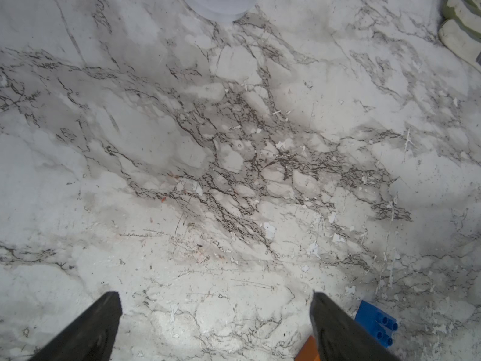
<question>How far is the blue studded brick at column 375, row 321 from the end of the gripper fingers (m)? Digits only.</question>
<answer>0.235</answer>
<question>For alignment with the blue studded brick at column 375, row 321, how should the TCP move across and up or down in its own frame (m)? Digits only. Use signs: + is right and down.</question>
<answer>[0.177, 0.136]</answer>
